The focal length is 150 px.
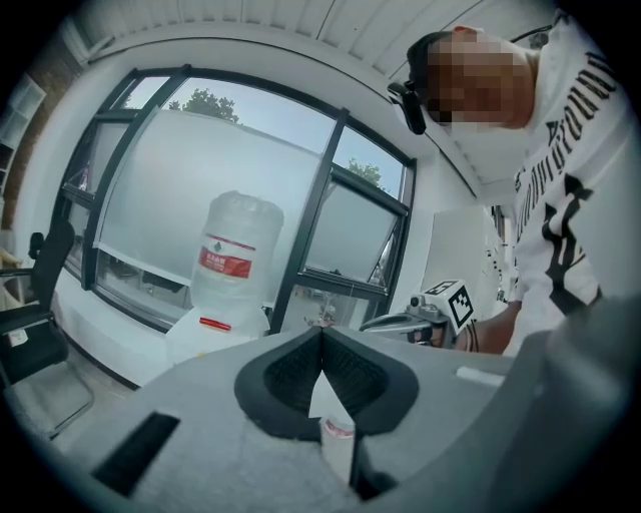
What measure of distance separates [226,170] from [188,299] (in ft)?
3.289

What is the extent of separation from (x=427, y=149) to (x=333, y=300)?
6.094 feet

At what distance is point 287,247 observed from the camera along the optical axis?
1.034 m

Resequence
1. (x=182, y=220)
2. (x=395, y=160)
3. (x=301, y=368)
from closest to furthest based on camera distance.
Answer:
(x=301, y=368) → (x=182, y=220) → (x=395, y=160)

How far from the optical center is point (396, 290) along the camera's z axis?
1.255 metres

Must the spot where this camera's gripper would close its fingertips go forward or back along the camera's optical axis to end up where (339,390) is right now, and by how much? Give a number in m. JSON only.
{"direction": "back", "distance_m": 0.034}

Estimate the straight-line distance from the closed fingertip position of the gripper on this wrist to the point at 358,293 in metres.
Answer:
1.137

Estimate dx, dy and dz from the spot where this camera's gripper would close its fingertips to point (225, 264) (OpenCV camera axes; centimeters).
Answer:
(-28.4, -2.3, 28.8)

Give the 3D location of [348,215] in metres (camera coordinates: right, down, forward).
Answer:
(0.231, -0.319, 1.239)

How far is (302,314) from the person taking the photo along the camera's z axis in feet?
3.968

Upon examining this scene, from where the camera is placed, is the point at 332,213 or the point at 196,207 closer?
the point at 196,207

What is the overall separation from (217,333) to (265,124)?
1.399 m

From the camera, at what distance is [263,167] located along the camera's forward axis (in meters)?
0.962

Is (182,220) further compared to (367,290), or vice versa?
(367,290)

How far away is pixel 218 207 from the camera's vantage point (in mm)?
411

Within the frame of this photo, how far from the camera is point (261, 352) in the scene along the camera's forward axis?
0.208 ft

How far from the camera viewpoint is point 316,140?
1.086 m

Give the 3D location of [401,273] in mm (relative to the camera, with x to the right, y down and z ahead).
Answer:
(727, 175, 1266)

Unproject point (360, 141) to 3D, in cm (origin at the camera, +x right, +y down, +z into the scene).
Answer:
(39.5, -112.4, 128.7)

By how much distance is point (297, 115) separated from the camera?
3.376 feet

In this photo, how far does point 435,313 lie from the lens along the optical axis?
192mm

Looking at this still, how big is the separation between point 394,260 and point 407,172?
3.426 feet

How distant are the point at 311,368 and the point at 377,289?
128.9 cm

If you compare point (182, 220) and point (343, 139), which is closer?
point (182, 220)

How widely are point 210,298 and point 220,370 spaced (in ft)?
1.552

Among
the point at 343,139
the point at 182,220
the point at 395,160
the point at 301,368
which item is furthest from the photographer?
the point at 395,160

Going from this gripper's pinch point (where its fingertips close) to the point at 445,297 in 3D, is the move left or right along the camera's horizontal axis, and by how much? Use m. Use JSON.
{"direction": "right", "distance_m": 0.181}
